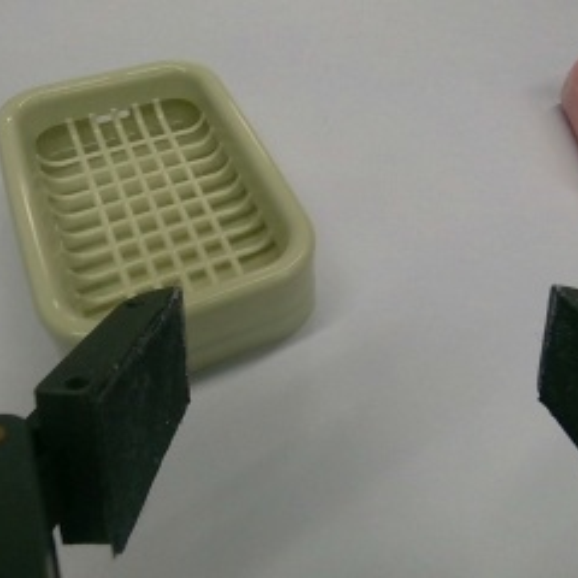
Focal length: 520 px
Q1. Width of the pale green soap dish at 152,201 greater than 20 cm?
A1. Nope.

